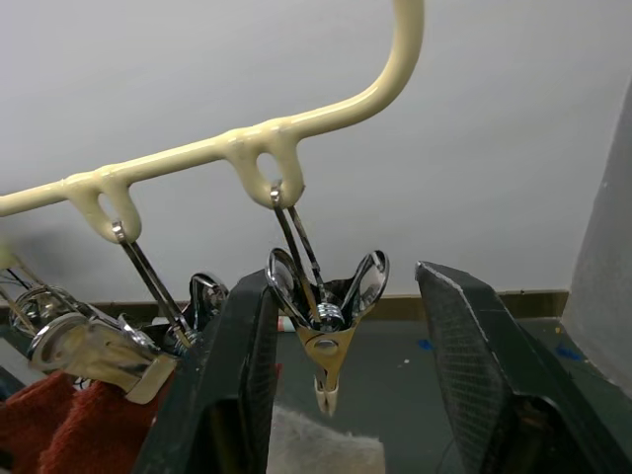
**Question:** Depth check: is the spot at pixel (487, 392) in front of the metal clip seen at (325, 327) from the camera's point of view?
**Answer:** yes

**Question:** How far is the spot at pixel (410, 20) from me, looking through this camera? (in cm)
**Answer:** Roughly 8 centimeters.

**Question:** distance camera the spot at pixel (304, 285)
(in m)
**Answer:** The camera is 0.11 meters from the spot at pixel (304, 285).

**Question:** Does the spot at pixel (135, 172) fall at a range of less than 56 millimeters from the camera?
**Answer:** no

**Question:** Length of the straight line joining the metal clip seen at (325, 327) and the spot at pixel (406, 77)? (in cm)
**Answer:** Around 7 centimeters, point to point.

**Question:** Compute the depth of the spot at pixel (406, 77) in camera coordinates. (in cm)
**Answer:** It's roughly 9 centimeters from the lens.

